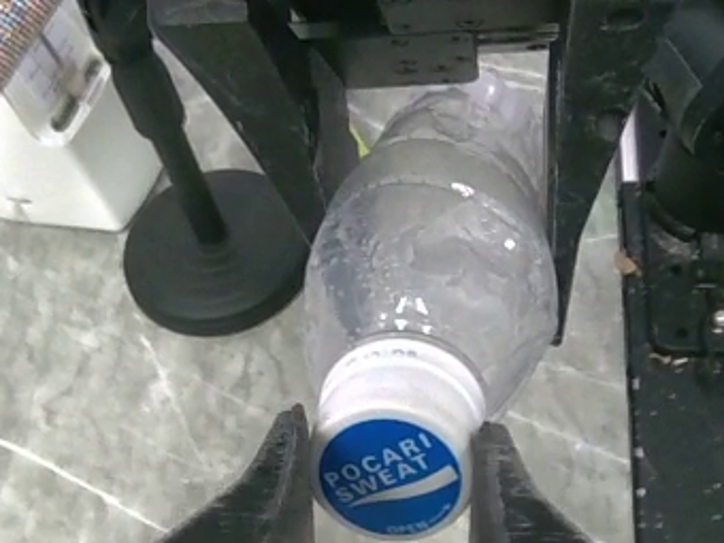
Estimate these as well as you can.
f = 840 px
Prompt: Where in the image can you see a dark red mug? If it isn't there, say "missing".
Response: missing

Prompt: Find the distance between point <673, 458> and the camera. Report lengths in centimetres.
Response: Maybe 39.3 cm.

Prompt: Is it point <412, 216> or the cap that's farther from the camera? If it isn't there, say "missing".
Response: Point <412, 216>, it's more distant.

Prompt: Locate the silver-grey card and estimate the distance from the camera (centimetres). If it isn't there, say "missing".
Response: missing

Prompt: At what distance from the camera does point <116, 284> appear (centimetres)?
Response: Roughly 49.3 cm from the viewpoint.

